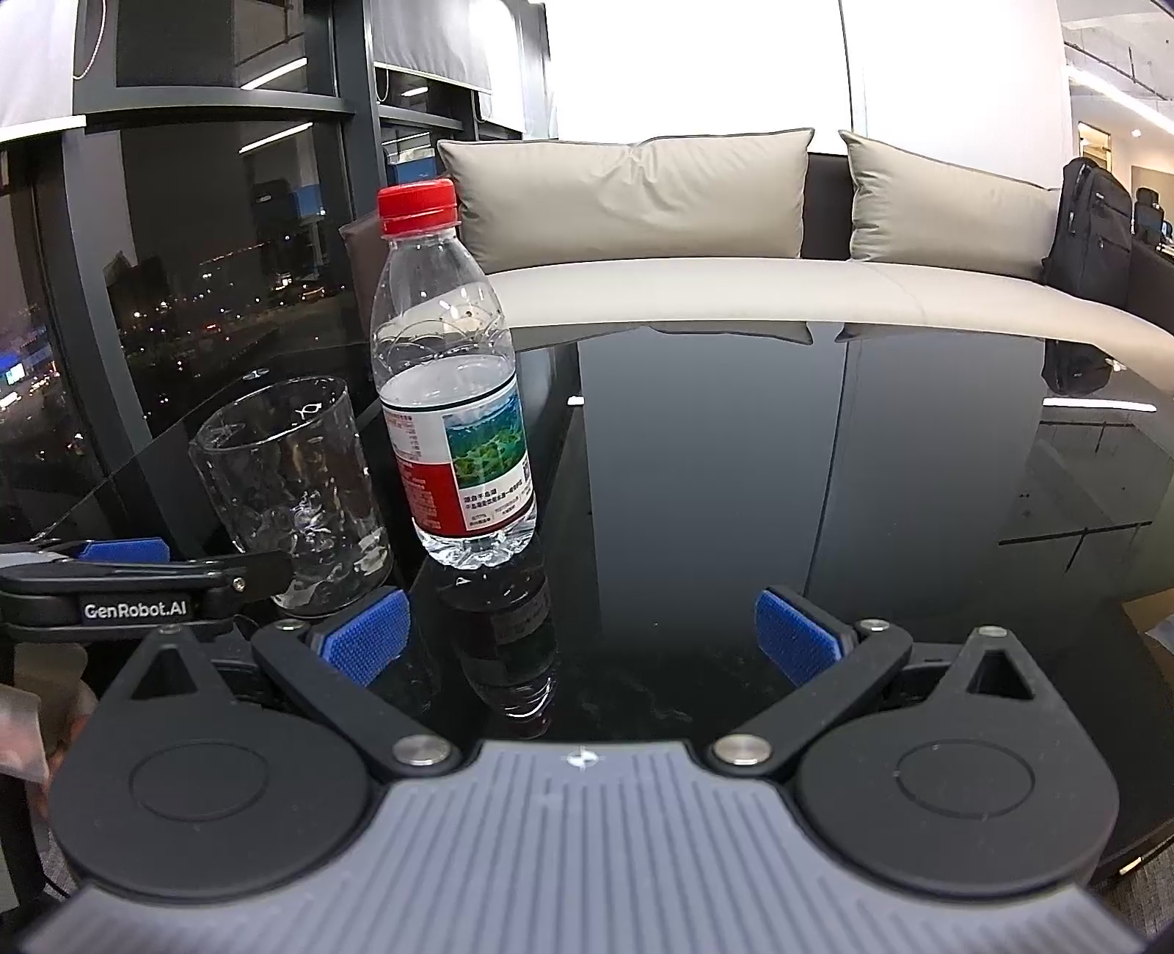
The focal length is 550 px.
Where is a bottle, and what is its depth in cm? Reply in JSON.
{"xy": [442, 349], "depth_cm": 21.1}
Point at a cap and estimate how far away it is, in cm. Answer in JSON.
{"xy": [417, 207], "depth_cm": 19.4}
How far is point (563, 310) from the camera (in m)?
1.020
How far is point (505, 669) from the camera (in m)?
0.239
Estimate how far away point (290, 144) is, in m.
1.724
